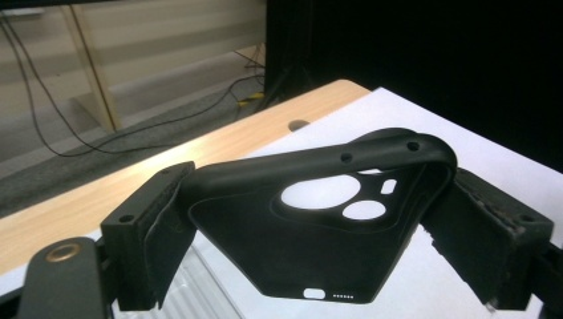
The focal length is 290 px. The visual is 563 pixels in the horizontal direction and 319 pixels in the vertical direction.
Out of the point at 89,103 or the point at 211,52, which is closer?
the point at 89,103

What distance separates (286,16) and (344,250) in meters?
1.499

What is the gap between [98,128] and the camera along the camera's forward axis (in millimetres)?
1538

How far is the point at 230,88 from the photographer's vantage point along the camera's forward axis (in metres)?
2.016

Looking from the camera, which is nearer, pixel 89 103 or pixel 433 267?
pixel 433 267

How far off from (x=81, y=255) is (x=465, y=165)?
1.816ft

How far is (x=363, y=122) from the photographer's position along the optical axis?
0.550 m

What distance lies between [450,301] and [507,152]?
1.179 feet

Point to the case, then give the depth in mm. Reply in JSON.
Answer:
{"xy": [312, 245], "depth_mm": 99}

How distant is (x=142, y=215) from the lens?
67mm

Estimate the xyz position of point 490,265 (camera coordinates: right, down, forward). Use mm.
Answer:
(50, 26, 69)

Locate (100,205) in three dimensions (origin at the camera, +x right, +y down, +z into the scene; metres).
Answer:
(-0.233, 0.060, 0.367)

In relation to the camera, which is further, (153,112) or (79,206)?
(153,112)

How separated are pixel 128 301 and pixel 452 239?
89mm

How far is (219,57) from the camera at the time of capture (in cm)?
229.9

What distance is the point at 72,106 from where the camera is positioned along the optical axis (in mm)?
1618

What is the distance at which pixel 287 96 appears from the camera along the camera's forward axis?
1778 millimetres

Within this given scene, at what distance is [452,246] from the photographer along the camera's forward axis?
0.272ft
